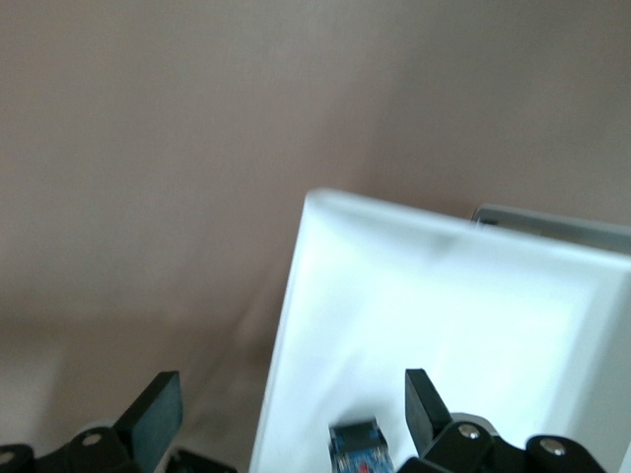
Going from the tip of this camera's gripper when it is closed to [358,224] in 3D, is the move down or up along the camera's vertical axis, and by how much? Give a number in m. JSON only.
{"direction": "up", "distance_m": 0.068}

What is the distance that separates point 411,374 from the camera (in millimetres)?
143

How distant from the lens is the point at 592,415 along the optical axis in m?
0.261

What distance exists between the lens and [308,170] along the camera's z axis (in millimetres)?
367

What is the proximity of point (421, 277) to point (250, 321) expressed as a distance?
208 mm

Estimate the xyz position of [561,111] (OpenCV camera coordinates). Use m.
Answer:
(0.245, -0.127, 0.380)

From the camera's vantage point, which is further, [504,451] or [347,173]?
[347,173]

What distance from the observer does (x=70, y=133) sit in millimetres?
339

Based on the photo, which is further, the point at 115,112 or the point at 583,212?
the point at 583,212

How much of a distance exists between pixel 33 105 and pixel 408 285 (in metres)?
0.352

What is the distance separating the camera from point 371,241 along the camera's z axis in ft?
0.775

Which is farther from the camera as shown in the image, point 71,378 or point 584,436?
point 71,378

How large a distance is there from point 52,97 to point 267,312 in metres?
0.277

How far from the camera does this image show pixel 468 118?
0.373m

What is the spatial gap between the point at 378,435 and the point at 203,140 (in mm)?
282

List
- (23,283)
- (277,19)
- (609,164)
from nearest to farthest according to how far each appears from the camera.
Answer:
(277,19) → (23,283) → (609,164)

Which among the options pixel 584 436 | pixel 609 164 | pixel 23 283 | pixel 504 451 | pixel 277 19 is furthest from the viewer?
pixel 609 164

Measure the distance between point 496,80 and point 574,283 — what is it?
21.6 cm

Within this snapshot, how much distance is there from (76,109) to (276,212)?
199 millimetres

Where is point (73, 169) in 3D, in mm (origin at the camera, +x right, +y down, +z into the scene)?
(-223, -62, 345)

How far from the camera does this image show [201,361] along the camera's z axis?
0.393 meters

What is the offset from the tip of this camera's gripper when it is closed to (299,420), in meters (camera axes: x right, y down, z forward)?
(-0.001, 0.060, 0.086)

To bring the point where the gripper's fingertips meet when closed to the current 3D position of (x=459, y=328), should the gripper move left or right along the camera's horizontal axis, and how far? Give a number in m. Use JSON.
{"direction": "right", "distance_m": 0.105}

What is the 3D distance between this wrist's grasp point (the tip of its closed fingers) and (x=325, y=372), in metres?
0.090

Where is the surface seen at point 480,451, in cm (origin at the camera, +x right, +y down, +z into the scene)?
(4.1, 5.4, 9.6)

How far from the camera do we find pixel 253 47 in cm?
34.0

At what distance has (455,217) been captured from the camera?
392 mm
